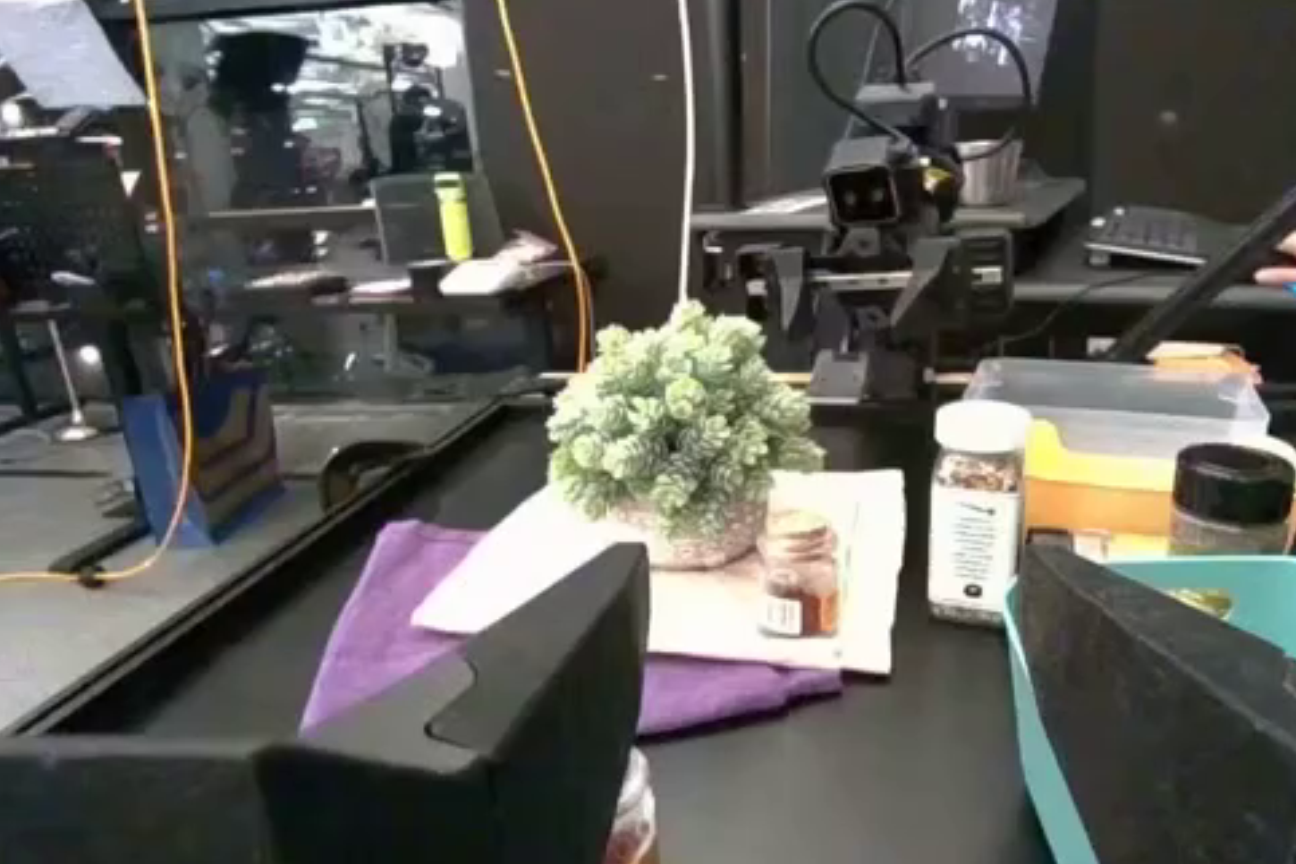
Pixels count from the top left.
> If the white-capped spice jar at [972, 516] were nudged slightly to the left from the camera's view, would the white-capped spice jar and the plant end up further apart or closer together?
Closer together
> In the camera image, is it false that the white-capped spice jar isn't on the plant's right?
Yes
